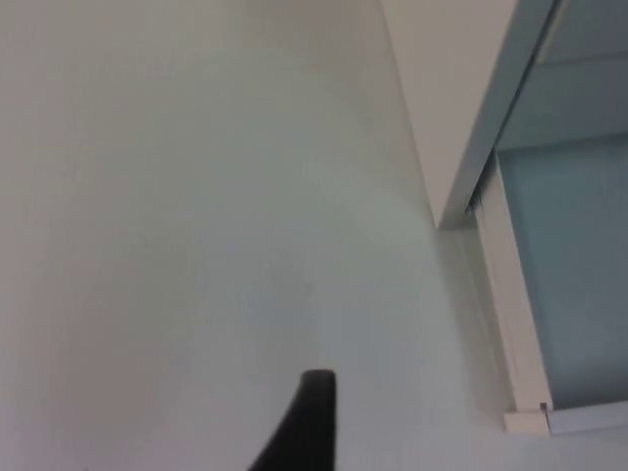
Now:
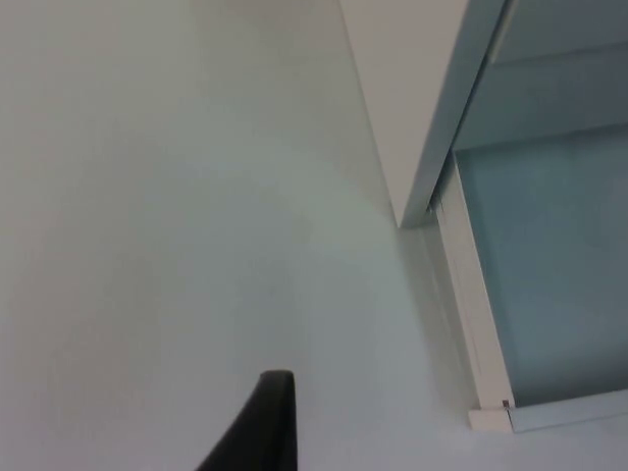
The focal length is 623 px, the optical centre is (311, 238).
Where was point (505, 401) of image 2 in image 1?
[543, 403]
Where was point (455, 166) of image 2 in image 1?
[497, 167]
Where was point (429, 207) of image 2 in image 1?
[468, 208]
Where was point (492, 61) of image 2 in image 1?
[540, 61]
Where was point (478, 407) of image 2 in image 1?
[514, 409]
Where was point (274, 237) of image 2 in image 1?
[313, 234]
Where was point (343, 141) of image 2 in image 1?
[382, 141]
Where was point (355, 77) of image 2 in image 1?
[395, 78]
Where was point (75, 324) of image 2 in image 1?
[119, 315]
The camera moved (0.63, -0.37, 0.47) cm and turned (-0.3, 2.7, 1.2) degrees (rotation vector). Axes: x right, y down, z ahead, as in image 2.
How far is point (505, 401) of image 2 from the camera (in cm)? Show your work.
In image 1: (543, 403)
Lens distortion: small
With the camera's turn undone = (543, 403) rotated by (0.3, -2.7, -1.2) degrees = (513, 392)
Shift in y = 392 - 401 = -9 px, too small to triangulate
Depth ~ 38.3 cm
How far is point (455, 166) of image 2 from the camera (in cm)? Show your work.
In image 1: (497, 167)
Lens distortion: small
With the camera's turn undone = (497, 167) rotated by (0.3, -2.7, -1.2) degrees = (464, 161)
Shift in x = 464 - 455 = 9 px, too small to triangulate
Depth ~ 36.6 cm
